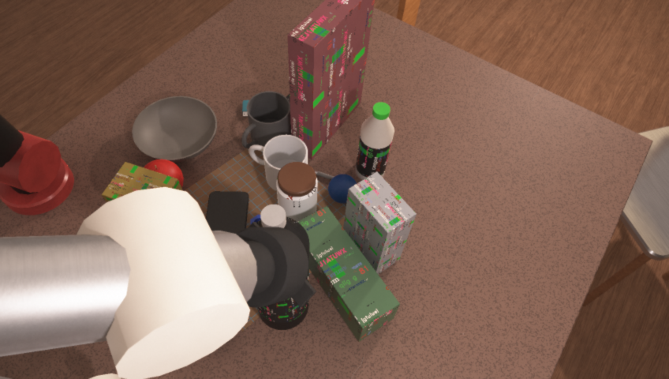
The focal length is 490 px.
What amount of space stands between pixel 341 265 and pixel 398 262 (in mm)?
140

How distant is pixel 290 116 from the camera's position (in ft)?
3.11

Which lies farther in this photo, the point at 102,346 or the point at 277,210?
the point at 102,346

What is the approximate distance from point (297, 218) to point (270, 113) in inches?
10.55

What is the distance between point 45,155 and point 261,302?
0.64 metres

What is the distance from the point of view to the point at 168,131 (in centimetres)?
103.9

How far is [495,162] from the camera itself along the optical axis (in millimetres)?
1042

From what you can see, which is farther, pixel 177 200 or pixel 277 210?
pixel 277 210

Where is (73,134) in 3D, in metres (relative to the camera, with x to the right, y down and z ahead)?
(-0.544, -0.114, 1.028)

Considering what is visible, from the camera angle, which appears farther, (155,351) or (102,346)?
(102,346)

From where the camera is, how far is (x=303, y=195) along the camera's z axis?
33.58 inches

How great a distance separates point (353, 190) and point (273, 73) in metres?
0.49

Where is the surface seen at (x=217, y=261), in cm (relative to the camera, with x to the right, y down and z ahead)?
(-7.7, 4.7, 32.3)

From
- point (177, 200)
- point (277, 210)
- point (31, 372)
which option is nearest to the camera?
point (177, 200)

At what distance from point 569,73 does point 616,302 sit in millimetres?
1241

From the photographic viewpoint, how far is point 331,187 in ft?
3.06

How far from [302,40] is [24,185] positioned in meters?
0.53

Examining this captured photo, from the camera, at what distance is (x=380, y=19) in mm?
1277

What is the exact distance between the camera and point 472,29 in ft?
8.87

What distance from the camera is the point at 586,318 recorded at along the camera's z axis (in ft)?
6.03

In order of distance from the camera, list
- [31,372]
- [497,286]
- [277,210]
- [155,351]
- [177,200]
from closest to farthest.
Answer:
[155,351] → [177,200] → [277,210] → [31,372] → [497,286]

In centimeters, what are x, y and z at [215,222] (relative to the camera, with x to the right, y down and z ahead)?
(-22.2, 6.1, 92.1)

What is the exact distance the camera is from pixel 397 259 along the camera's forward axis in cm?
89.5
